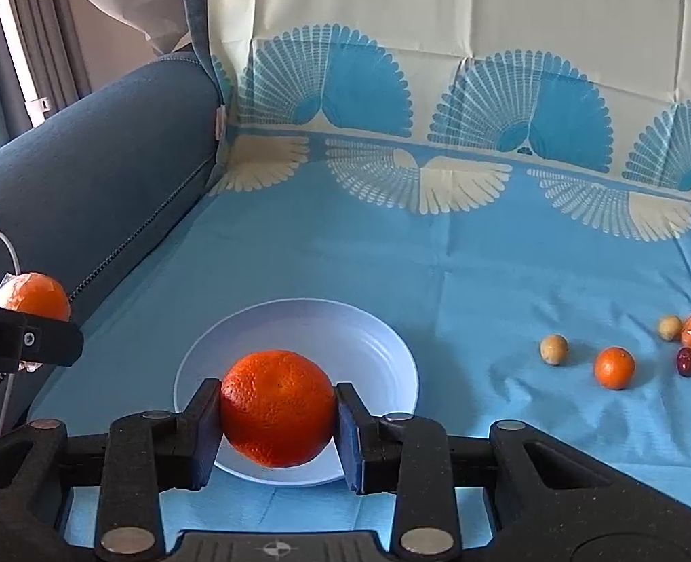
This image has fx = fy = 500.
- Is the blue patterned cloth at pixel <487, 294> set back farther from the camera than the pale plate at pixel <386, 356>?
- Yes
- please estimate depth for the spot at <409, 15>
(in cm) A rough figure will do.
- The range from the camera to the spot at <409, 15> is 63 cm.
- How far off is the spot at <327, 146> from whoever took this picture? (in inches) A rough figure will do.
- The distance from the camera to the spot at <327, 146> is 29 in.
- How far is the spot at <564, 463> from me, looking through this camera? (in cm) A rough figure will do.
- The spot at <564, 463> sits 8 cm from the camera.
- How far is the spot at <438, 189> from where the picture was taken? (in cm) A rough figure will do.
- Along the camera's viewing axis, the spot at <438, 189> is 66 cm out.
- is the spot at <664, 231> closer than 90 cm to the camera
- Yes
